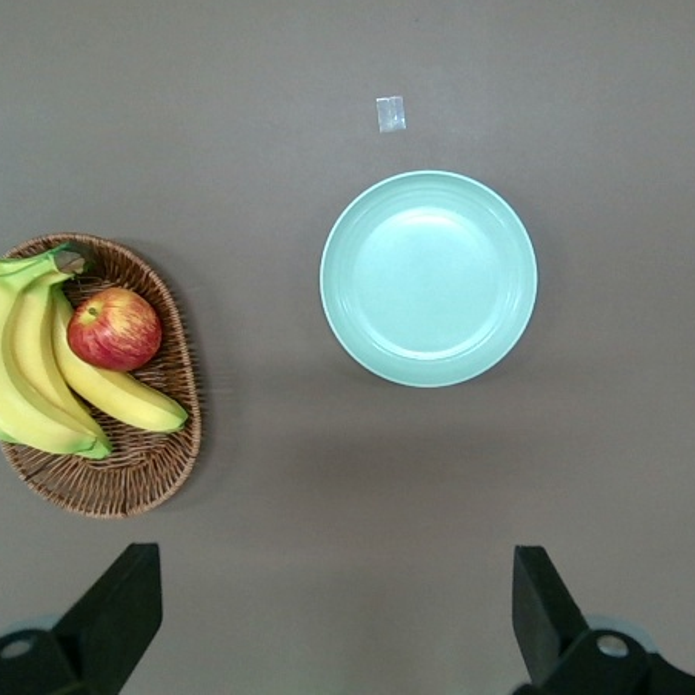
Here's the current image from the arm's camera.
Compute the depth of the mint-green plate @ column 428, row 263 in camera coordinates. Measured from the camera, the mint-green plate @ column 428, row 263 is 55.8 centimetres away.
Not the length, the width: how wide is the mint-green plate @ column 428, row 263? Measured across, the mint-green plate @ column 428, row 263 comes to 19.7 centimetres.
